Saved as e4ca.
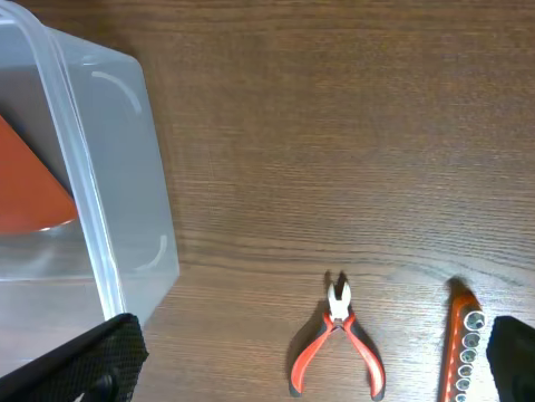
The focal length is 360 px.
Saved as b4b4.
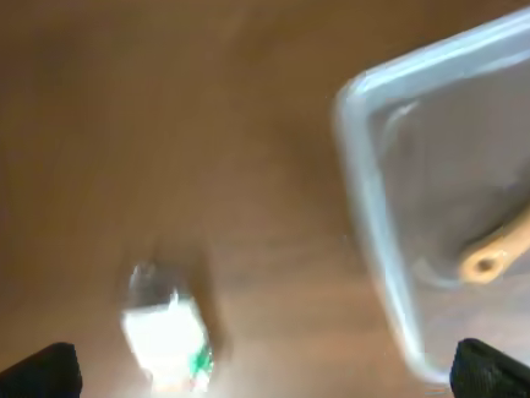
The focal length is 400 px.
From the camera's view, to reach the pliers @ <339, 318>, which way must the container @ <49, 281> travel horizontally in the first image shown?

right

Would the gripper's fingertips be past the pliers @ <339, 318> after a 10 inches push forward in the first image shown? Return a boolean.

True

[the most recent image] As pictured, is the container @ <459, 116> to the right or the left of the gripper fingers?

right

